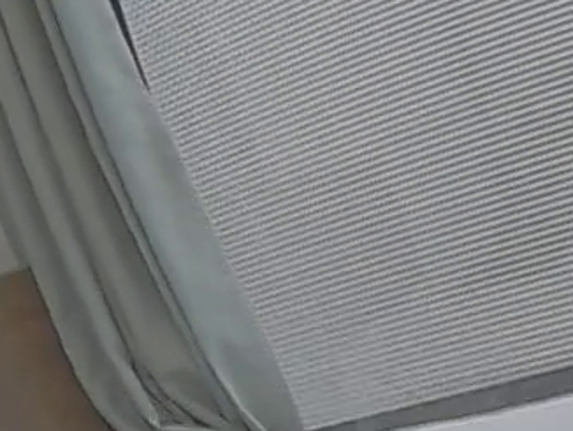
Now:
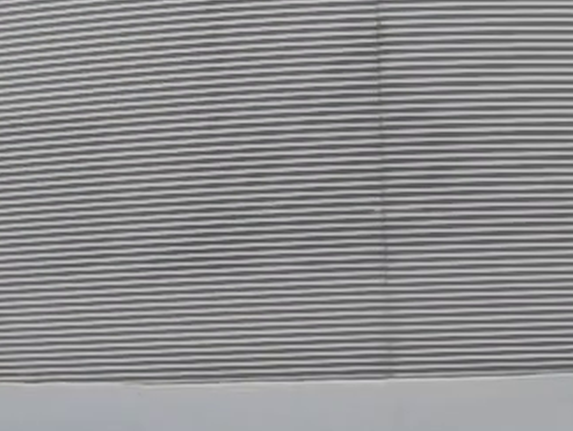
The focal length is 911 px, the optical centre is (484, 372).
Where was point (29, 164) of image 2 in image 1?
[320, 226]
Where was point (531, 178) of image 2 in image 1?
out of view
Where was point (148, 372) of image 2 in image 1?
[485, 397]
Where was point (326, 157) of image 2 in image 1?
out of view
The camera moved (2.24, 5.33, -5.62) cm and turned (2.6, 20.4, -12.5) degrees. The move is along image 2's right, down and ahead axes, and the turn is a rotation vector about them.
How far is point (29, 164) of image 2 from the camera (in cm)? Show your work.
Match in image 1: (320, 226)
Lens distortion: too large to triangulate
Depth by eye ~ 148.4 cm
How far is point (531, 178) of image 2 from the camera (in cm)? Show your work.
Match in image 1: out of view, so can't triangulate
Depth by eye ~ 157.4 cm
